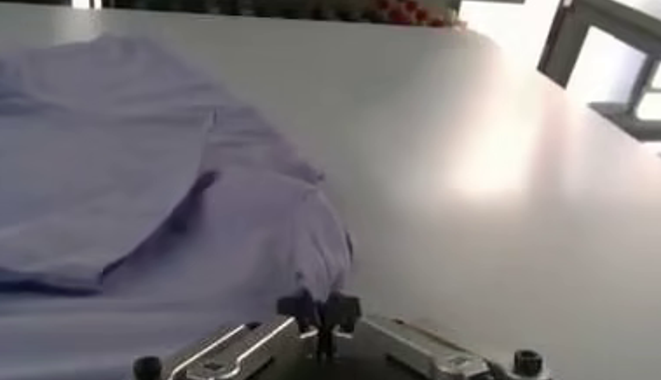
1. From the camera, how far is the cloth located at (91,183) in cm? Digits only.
31.8
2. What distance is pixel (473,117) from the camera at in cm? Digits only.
50.5
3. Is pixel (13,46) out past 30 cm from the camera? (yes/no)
yes
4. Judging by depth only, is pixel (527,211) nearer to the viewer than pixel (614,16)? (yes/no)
yes
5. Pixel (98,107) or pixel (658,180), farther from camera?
pixel (658,180)
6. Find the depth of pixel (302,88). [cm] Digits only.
49.6
